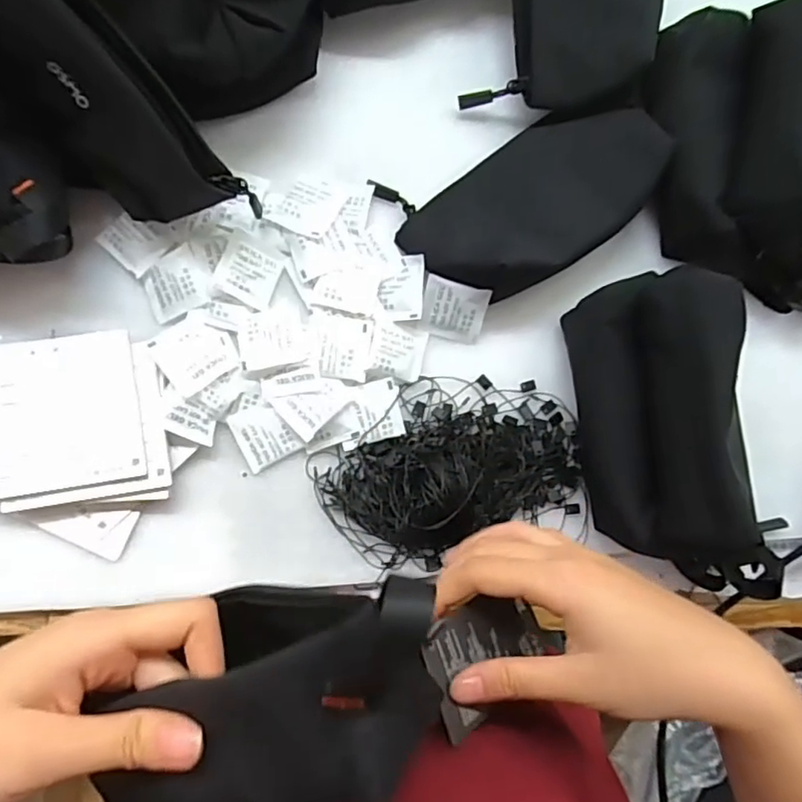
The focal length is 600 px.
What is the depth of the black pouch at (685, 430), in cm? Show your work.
Opposite edges: (651, 272), (700, 587)
Actual size ≈ 19.9 cm
Apparent size = √((700 - 651)² + (587 - 272)²) = 319 px
Distance from the camera = focal length × actual size / apparent size = 600 × 19.9 / 319 = 37.4 cm
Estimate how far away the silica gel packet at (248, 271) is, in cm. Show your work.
Opposite edges: (259, 242), (233, 298)
Actual size ≈ 4.0 cm
Apparent size = √((259 - 233)² + (298 - 242)²) = 62 px
Distance from the camera = focal length × actual size / apparent size = 600 × 4.0 / 62 = 38.7 cm
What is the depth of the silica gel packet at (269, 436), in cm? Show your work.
Opposite edges: (247, 407), (278, 463)
Actual size ≈ 4.2 cm
Apparent size = √((278 - 247)² + (463 - 407)²) = 64 px
Distance from the camera = focal length × actual size / apparent size = 600 × 4.2 / 64 = 39.4 cm
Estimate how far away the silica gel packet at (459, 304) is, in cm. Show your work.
Opposite edges: (423, 300), (484, 318)
Actual size ≈ 4.3 cm
Apparent size = √((484 - 423)² + (318 - 300)²) = 64 px
Distance from the camera = focal length × actual size / apparent size = 600 × 4.3 / 64 = 40.3 cm
